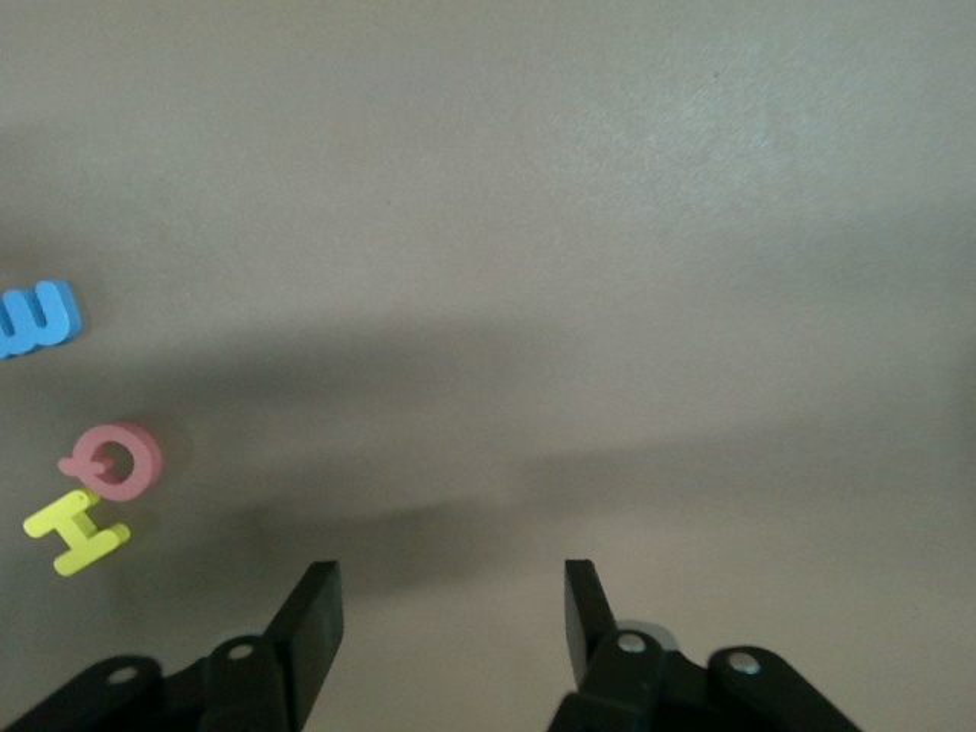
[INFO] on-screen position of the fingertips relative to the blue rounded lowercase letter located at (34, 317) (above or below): below
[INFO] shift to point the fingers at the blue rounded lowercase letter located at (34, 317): left: 0.17 m and up: 0.07 m
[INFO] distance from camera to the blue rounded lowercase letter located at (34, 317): 0.23 m
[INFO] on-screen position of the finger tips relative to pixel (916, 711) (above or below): above
